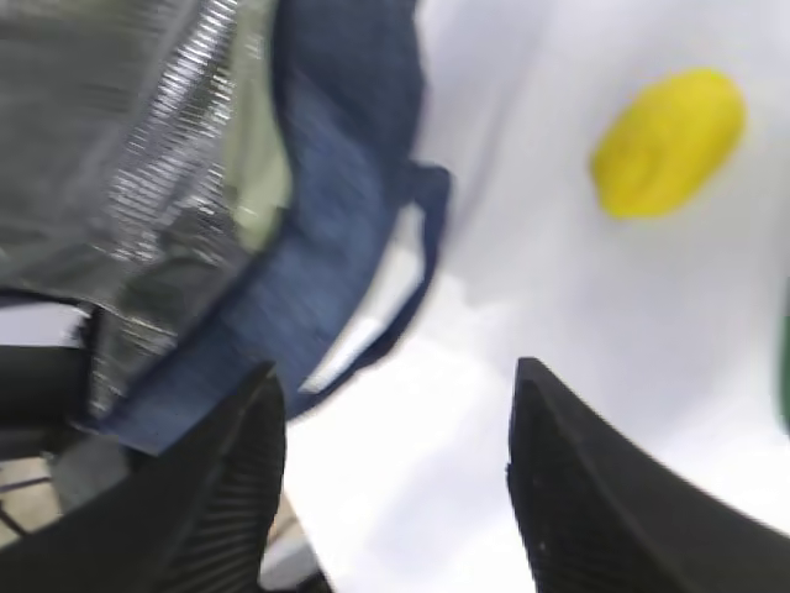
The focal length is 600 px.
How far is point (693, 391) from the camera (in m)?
0.262
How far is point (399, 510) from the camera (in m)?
0.356
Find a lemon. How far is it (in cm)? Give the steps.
Location: (667, 141)
Edges: (628, 106), (707, 181)
Size in the image = √((707 − 628)² + (181 − 106)²) = 109 px
Real size ≈ 4.8 cm
Distance = focal length × real size ÷ size in the image = 600 × 4.8 ÷ 109 = 26.4 cm
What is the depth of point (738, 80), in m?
0.264
